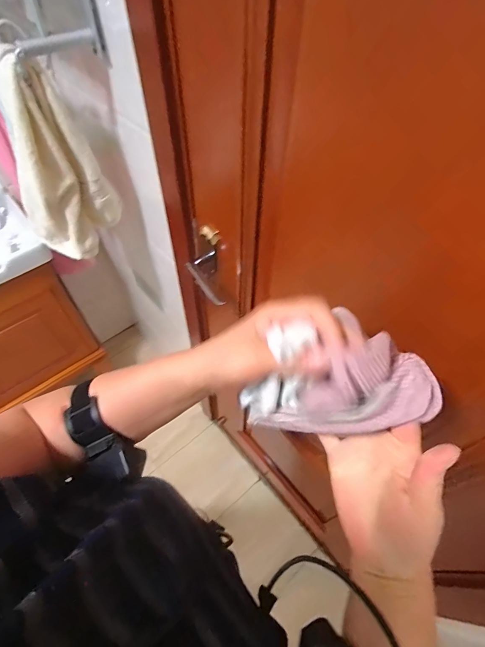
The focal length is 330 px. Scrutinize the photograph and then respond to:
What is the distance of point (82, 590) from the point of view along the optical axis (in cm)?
17.9

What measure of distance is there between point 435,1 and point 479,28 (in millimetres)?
50

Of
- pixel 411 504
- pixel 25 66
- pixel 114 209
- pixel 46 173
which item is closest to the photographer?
pixel 411 504

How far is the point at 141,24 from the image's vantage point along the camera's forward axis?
1.495 ft

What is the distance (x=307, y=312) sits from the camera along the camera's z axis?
0.264 metres

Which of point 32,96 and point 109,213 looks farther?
point 109,213

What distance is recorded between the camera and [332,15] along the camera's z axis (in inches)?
11.49

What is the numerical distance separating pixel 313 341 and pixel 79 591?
0.689ft

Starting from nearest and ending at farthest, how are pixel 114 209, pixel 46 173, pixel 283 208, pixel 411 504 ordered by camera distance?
1. pixel 411 504
2. pixel 283 208
3. pixel 46 173
4. pixel 114 209

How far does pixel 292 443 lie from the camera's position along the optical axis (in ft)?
4.468

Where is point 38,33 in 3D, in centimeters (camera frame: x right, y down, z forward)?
(-29.2, -41.3, 46.8)

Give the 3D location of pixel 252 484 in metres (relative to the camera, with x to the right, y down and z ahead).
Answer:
(0.039, 0.646, 1.335)

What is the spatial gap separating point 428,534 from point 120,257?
1.224 meters

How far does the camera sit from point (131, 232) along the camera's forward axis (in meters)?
1.110

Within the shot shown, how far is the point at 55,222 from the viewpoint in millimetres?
661

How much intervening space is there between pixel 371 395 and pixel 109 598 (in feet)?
0.695

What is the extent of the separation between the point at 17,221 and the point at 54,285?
20.5 cm

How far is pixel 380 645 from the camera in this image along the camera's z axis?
0.821ft

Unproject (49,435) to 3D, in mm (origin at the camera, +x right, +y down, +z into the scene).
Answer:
(-181, 105, 307)

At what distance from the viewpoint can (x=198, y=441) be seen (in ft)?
4.769

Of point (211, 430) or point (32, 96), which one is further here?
point (211, 430)

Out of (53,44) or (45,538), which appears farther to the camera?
(53,44)
